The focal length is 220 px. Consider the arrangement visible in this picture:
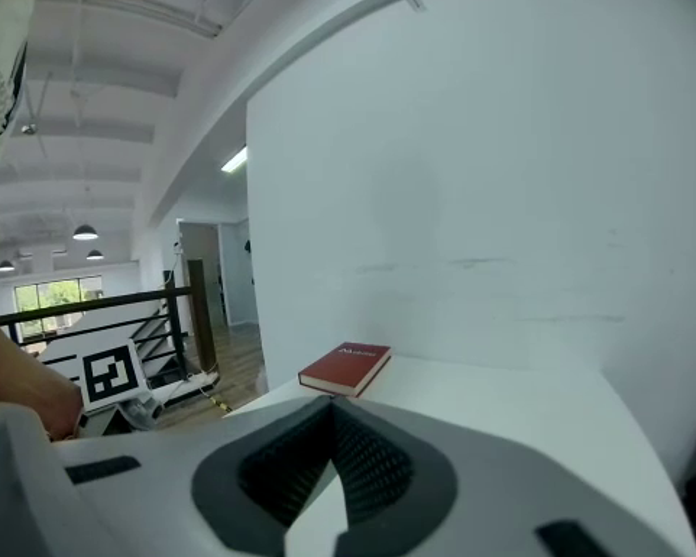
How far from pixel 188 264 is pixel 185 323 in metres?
2.142

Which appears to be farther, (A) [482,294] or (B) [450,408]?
(A) [482,294]

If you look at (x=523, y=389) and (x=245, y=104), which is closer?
(x=523, y=389)

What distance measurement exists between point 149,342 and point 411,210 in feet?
10.215

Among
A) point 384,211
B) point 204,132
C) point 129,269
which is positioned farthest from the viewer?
point 129,269

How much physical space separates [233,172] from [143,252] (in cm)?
231.9

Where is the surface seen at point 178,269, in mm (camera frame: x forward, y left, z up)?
(3189, 2940, 195)

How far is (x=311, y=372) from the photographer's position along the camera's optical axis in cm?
51.8

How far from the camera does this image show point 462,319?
0.553 m

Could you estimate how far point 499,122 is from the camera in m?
0.450

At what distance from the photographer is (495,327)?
0.505 metres

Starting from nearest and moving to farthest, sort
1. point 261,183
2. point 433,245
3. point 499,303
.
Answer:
point 499,303 < point 433,245 < point 261,183

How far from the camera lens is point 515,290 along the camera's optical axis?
47.6 cm

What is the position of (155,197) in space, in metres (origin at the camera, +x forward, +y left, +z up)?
(2.189, 2.492, 1.122)

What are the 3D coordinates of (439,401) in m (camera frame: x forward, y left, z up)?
(0.404, -0.196, -0.254)

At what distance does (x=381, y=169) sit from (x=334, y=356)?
58.4 centimetres

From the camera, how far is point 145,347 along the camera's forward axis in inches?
76.90

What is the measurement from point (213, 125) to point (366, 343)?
1657 millimetres

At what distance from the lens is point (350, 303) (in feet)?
2.443

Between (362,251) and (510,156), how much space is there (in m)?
0.492

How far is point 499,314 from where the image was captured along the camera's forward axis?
499 mm

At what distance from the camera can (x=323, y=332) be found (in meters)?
0.823

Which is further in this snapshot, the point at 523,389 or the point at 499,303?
the point at 499,303
